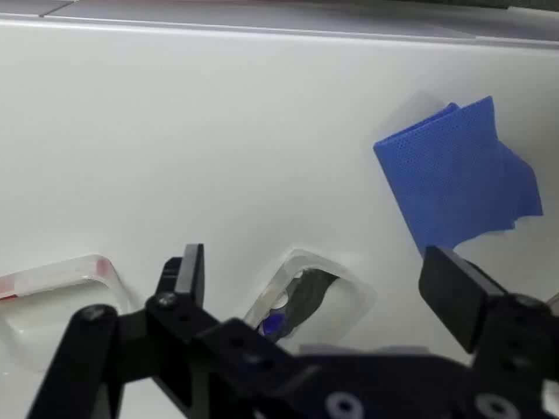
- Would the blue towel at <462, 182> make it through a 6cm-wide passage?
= no
